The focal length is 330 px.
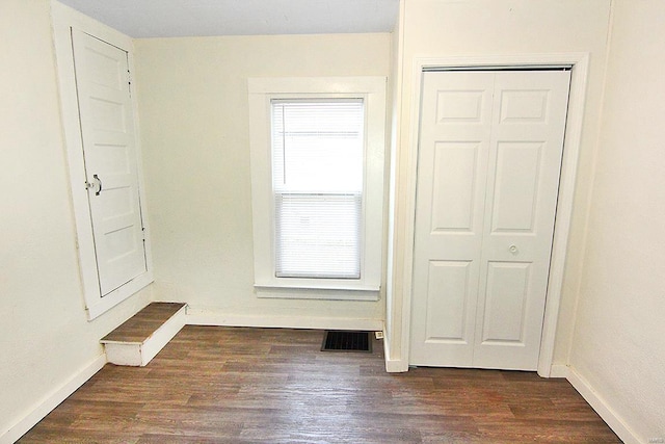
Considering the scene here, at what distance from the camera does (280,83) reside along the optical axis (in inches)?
102

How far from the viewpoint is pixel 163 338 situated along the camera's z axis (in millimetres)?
2650

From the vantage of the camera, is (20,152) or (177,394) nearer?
(20,152)

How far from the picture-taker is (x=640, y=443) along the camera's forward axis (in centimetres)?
165

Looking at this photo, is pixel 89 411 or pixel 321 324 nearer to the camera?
pixel 89 411

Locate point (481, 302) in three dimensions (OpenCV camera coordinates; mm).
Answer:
(1018, 546, 2256)

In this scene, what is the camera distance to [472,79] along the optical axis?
79.6 inches

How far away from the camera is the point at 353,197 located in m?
2.74

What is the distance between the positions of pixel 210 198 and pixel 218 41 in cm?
124

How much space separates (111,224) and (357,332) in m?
2.12

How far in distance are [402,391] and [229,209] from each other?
192 cm

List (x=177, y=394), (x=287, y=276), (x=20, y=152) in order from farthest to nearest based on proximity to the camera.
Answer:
(x=287, y=276), (x=177, y=394), (x=20, y=152)

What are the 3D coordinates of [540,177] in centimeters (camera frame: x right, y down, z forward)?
(131, -28, 208)

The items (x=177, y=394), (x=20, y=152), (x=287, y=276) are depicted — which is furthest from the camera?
(x=287, y=276)

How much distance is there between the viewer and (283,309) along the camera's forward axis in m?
2.96

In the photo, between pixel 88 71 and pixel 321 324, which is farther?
pixel 321 324

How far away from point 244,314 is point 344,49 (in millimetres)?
2373

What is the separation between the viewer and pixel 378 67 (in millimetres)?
2547

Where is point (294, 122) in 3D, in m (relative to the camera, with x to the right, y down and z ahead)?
(-0.31, -0.81, 2.67)

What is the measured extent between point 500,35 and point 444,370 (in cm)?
219

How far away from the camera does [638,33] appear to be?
1.72m

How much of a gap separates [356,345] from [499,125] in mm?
1900

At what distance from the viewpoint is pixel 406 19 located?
1.96 metres
